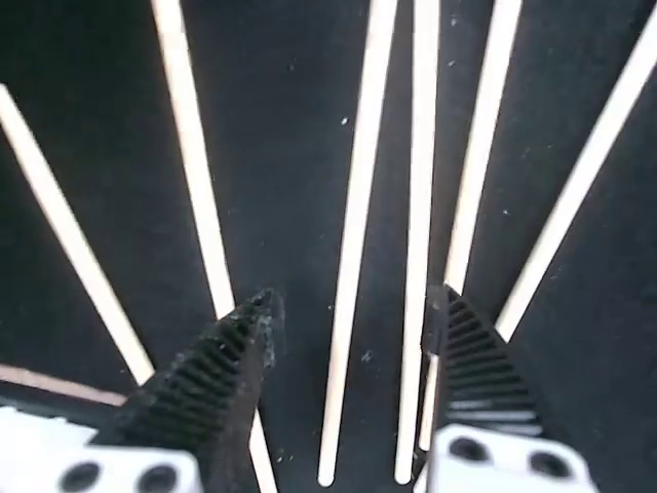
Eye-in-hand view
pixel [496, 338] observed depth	102mm
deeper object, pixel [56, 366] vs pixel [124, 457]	Pixel [56, 366]
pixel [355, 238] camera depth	135mm
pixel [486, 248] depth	139mm
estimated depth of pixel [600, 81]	121mm
